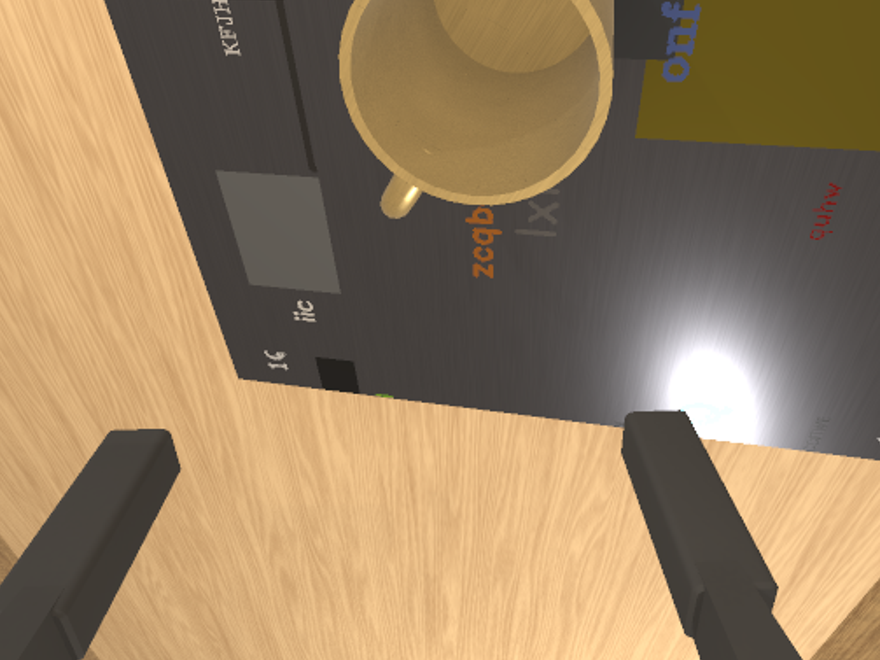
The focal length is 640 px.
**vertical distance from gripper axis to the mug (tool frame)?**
Up by 3.7 centimeters.

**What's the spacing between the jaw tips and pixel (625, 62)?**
~19.0 centimeters.

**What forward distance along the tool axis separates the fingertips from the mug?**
~17.8 centimeters.

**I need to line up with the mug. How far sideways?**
Right by 2.2 centimeters.

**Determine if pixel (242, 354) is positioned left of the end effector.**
Yes.

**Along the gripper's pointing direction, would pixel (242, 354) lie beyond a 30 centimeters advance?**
No.

